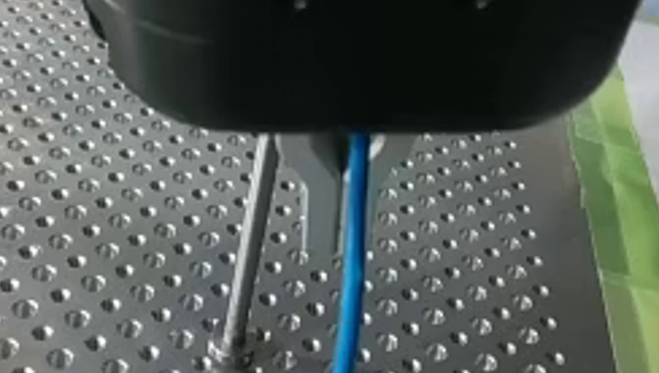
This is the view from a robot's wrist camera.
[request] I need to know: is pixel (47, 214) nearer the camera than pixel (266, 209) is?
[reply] No
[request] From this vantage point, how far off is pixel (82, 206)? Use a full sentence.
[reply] The depth at pixel (82, 206) is 0.358 meters.
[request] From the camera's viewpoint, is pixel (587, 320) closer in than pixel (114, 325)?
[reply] No
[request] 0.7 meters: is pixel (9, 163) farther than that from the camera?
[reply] No
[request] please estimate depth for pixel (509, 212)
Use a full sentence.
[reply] Along the camera's viewing axis, pixel (509, 212) is 0.418 meters out.
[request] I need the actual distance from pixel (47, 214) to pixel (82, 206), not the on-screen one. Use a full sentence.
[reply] The distance of pixel (47, 214) from pixel (82, 206) is about 0.016 meters.
